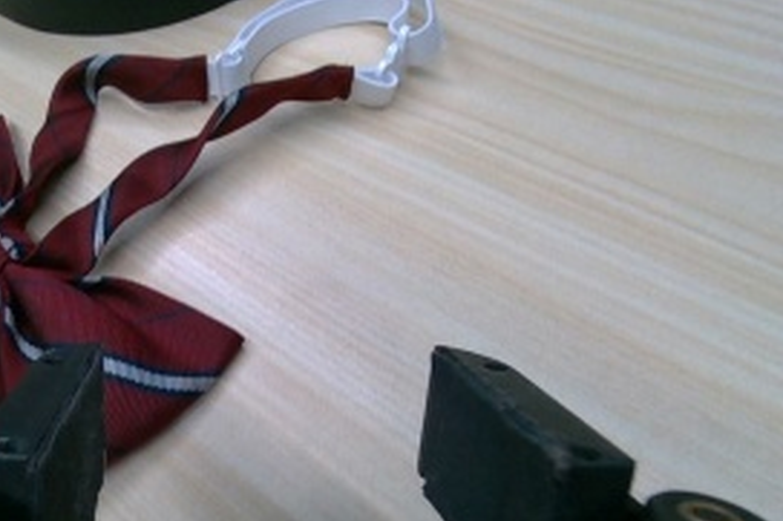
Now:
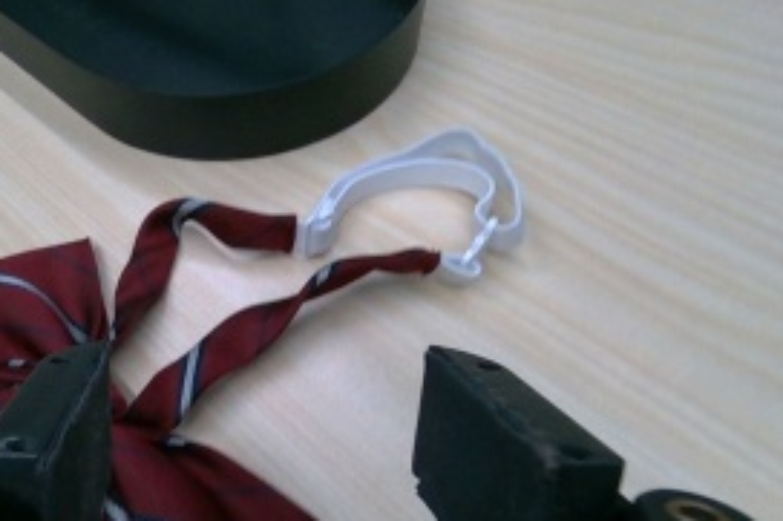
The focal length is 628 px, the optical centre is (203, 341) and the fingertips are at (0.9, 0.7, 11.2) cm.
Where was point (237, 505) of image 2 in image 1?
[157, 329]
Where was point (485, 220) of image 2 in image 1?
[398, 30]
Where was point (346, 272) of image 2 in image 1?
[256, 96]
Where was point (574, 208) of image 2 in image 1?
[495, 21]
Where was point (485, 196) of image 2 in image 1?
[398, 14]
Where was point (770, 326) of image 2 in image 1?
[706, 102]
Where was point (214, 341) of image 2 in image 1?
[123, 183]
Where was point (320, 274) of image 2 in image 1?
[228, 100]
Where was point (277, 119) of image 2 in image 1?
out of view
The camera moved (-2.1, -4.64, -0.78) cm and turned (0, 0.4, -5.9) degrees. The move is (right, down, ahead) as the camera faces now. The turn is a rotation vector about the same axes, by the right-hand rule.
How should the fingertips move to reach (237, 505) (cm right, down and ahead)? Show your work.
Same point in image 1: (157, 329)
Lens distortion: small
Corrected for the turn = (157, 329) rotated by (0, -0.4, 5.9) degrees = (154, 324)
Shift in y = 324 − 505 = -181 px
Pixels from centre = 324 − 341 = -17 px
Depth = (focal length × move down − pixels from centre × move ahead) ÷ shift = (628 × (-4.64) − (-17) × (-0.78)) ÷ (-181) = (-2913.92 − 13.26) ÷ (-181) = -2927.18 ÷ (-181) = 16.2 cm
Right of the camera = (x − centre x) × depth ÷ focal length = (237 − 203) × 16.2 ÷ 628 = 0.9 cm
Down from the camera = (y − centre y) × depth ÷ focal length = (505 − 341) × 16.2 ÷ 628 = 4.2 cm
Offset = (right, down, depth) − fingertips = (0.9, 4.2, 16.2) − (0.9, 0.7, 11.2) = (0.0, 3.5, 5.0) cm
If I closed now, would that point be between the fingertips? no
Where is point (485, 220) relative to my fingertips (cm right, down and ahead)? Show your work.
Same point in image 1: (398, 30)
Lens distortion: small
Corrected for the turn = (398, 30) rotated by (0, -0.4, 5.9) degrees = (424, 52)
Shift in y = 52 − 220 = -168 px
Pixels from centre = 52 − 341 = -289 px
Depth = (focal length × move down − pixels from centre × move ahead) ÷ shift = (628 × (-4.64) − (-289) × (-0.78)) ÷ (-168) = (-2913.92 − 225.42) ÷ (-168) = -3139.34 ÷ (-168) = 18.7 cm
Right of the camera = (x − centre x) × depth ÷ focal length = (485 − 203) × 18.7 ÷ 628 = 8.4 cm
Down from the camera = (y − centre y) × depth ÷ focal length = (220 − 341) × 18.7 ÷ 628 = -3.6 cm
Offset = (right, down, depth) − fingertips = (8.4, -3.6, 18.7) − (0.9, 0.7, 11.2) = (7.5, -4.3, 7.5) cm
If I closed now, would that point be between the fingertips? no
